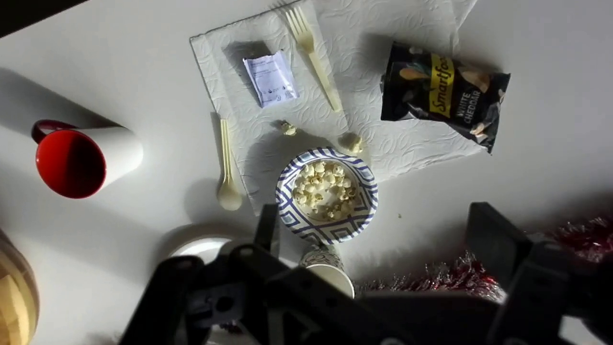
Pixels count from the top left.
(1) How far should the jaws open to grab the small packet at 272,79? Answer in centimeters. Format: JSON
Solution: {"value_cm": 5.8}
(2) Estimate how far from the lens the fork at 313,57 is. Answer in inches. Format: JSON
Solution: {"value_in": 19.9}
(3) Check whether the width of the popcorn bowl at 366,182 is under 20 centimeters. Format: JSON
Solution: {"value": true}
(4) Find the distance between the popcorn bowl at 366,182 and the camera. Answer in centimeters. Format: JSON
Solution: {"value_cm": 51.5}
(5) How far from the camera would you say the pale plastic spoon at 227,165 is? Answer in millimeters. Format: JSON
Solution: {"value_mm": 547}
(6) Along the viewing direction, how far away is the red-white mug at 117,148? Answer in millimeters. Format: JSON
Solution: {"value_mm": 481}
